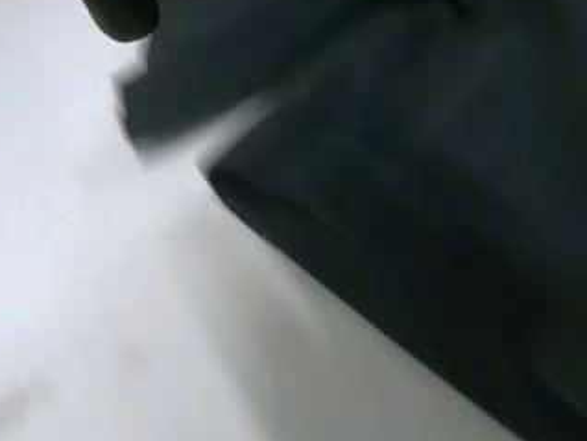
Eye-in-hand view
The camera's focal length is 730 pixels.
Seen from the camera, the spot at x=240, y=137 lies at a depth of 31.6 cm.
Of the spot at x=115, y=83 and the spot at x=78, y=408, nearest the camera position is the spot at x=78, y=408.
Measured from the camera, the spot at x=490, y=423 is 19.2 cm away.
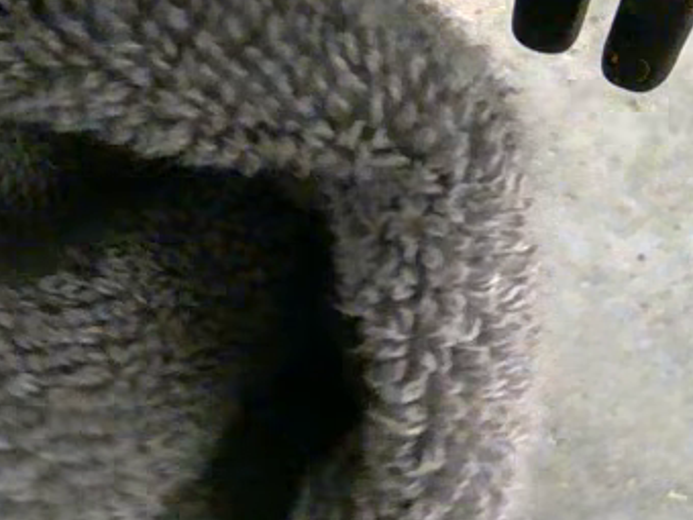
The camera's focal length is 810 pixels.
Seen from the camera, the spot at x=630, y=272 lies at a depth of 59.9 cm.
Measured from the camera, the spot at x=610, y=88 is 54.8 cm away.
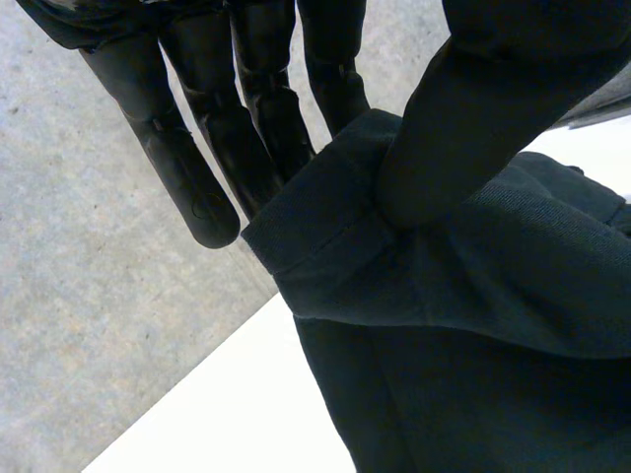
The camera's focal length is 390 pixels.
Seen from the camera, the spot at x=248, y=439 lies at a depth of 42.7 cm.
Measured from the camera, the spot at x=96, y=276 is 61.6 cm away.
